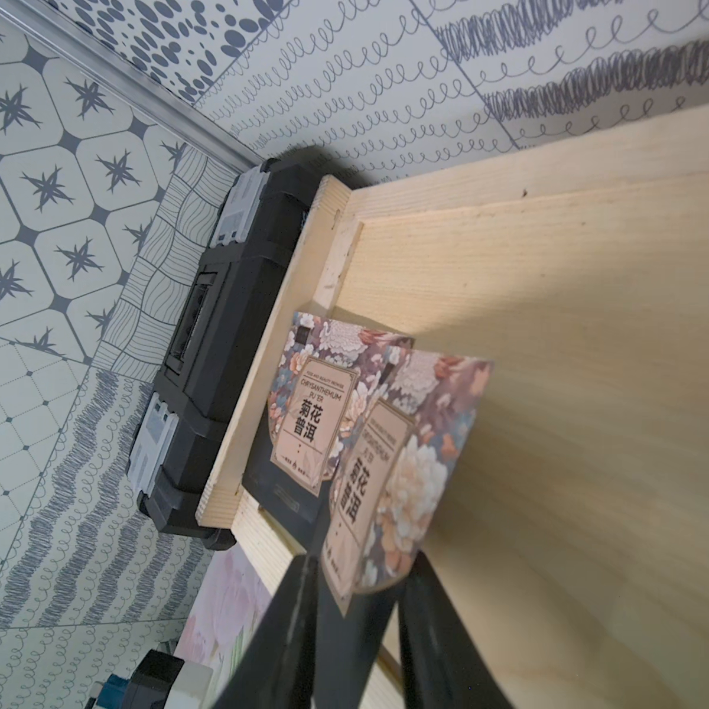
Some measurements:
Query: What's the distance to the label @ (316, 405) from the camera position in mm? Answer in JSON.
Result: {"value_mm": 176}
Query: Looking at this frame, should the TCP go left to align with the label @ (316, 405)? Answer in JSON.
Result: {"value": true}
